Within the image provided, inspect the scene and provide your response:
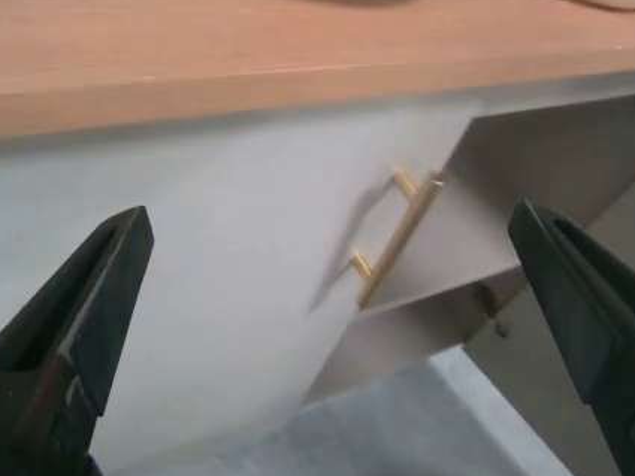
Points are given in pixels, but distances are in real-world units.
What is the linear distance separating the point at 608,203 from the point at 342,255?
1.474 ft

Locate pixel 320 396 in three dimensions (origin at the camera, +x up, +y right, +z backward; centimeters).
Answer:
(-26.6, 0.4, -81.9)

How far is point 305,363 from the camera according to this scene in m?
0.574

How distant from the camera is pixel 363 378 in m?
0.854

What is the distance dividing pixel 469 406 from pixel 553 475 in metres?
0.206

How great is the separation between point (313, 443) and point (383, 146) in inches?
28.05

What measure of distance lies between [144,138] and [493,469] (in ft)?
3.238

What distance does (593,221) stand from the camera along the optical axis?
2.199ft

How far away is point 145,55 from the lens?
0.166m

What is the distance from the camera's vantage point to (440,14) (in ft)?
0.784

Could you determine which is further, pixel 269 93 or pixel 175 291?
pixel 175 291

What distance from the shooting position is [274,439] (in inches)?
33.32

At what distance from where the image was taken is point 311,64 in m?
0.189

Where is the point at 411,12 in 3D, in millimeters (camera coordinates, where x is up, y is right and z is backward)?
(106, 44, -232)

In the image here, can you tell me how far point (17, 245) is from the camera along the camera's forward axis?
21.8cm

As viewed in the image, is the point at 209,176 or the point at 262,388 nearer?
the point at 209,176

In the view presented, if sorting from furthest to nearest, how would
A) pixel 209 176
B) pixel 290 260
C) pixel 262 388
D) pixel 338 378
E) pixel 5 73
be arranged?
pixel 338 378 → pixel 262 388 → pixel 290 260 → pixel 209 176 → pixel 5 73

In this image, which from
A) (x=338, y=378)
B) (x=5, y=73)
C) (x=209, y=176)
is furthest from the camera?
(x=338, y=378)

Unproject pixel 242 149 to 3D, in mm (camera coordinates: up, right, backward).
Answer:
(43, -36, -237)

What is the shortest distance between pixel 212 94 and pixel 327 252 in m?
0.205

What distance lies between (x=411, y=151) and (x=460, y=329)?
71.5cm

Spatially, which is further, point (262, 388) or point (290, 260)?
point (262, 388)

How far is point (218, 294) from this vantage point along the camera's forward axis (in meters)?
0.343
